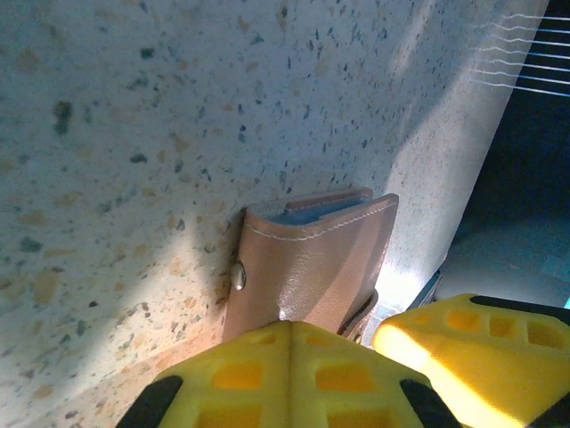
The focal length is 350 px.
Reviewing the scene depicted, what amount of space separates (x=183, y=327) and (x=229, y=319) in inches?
0.52

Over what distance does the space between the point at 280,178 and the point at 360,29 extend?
0.158 feet

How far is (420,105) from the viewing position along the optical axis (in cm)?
17.0

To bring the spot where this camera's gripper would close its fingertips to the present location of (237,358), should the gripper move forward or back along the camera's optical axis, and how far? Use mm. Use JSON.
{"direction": "back", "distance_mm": 23}

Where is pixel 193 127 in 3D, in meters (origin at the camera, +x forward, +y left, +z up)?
(0.062, 0.016, 0.015)

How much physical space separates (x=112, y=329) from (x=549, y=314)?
0.136m

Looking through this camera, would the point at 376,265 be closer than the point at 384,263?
Yes

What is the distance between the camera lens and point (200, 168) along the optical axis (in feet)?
0.220

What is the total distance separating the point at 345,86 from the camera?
10.1cm

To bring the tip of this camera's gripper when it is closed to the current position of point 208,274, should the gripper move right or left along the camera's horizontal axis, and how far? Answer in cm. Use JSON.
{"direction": "left", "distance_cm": 1.9}

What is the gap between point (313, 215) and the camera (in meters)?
0.097

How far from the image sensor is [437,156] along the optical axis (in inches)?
9.80

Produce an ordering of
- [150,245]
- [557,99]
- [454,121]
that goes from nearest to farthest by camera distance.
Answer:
[150,245], [454,121], [557,99]

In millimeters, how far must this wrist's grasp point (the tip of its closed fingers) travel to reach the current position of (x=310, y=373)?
28

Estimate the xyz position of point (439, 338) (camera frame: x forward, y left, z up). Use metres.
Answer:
(0.118, -0.053, -0.043)

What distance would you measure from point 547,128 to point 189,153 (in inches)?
27.46

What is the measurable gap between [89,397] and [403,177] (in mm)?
171

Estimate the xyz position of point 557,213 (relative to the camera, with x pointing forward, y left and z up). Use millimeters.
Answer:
(584, -463, 0)

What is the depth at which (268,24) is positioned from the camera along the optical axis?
68 millimetres

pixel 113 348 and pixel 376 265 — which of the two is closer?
pixel 113 348

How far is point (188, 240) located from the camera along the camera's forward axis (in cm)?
7.2

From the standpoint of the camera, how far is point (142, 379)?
0.245 feet

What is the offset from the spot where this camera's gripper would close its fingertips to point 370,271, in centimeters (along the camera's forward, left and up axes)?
(3.5, -3.0, 1.3)

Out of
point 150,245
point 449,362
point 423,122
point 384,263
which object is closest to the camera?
point 150,245

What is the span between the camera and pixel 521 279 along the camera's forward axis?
62.3 cm

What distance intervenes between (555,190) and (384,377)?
26.90 inches

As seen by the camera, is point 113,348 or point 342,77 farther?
point 342,77
